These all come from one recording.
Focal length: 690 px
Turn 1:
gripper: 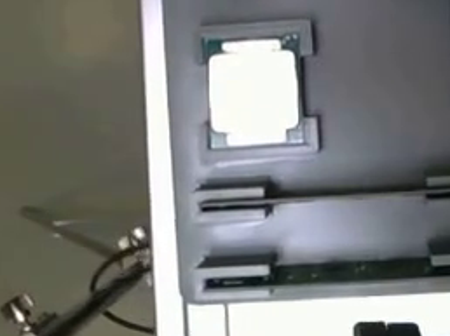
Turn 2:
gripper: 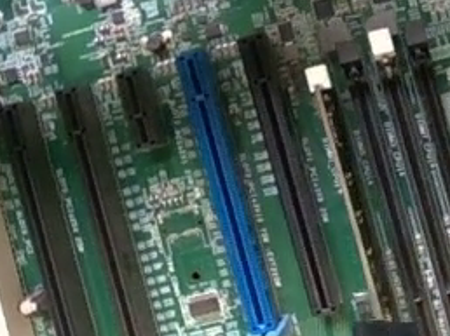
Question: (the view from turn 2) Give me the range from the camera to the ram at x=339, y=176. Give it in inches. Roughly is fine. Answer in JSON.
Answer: {"value_in": 8}

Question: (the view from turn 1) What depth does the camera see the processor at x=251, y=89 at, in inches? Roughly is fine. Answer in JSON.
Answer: {"value_in": 13}

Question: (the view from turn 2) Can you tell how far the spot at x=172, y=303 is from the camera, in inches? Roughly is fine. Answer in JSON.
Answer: {"value_in": 9}

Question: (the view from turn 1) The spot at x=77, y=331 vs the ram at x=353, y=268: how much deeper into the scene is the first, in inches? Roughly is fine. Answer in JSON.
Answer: {"value_in": 12}

